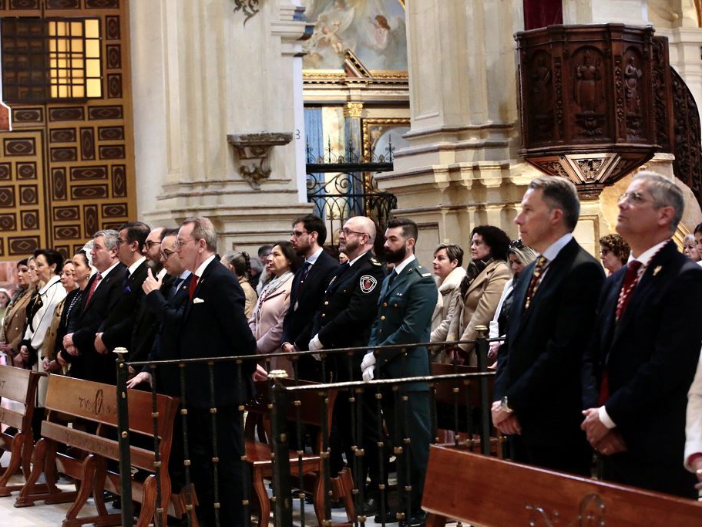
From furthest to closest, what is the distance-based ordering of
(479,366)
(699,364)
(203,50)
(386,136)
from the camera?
(386,136) → (203,50) → (479,366) → (699,364)

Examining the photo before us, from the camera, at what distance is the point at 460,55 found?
9835 millimetres

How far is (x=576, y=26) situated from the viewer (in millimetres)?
8648

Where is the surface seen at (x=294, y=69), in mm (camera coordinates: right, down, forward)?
(-666, -2301, 13812)

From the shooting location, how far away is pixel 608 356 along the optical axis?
13.3ft

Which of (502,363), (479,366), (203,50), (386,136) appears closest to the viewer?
(502,363)

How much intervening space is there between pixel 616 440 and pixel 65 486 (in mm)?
5403

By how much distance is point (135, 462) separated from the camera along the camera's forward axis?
6.16 metres

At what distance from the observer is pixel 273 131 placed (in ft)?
42.2

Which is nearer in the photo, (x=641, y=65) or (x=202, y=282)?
(x=202, y=282)

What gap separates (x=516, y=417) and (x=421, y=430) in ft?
6.96

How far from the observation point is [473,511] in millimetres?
3782

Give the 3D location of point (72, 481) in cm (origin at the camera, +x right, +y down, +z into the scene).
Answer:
(-202, 158, 847)

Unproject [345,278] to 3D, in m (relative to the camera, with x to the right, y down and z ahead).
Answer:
(-0.03, 0.09, 7.07)

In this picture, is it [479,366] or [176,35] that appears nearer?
[479,366]

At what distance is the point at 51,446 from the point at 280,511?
11.8 ft

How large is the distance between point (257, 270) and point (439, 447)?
744cm

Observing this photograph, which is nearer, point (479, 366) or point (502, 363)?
point (502, 363)

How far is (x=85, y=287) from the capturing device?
8323mm

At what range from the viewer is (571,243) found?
14.3ft

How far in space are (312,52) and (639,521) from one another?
1933 centimetres

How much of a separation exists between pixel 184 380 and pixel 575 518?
290 cm

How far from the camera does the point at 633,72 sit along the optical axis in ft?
28.8
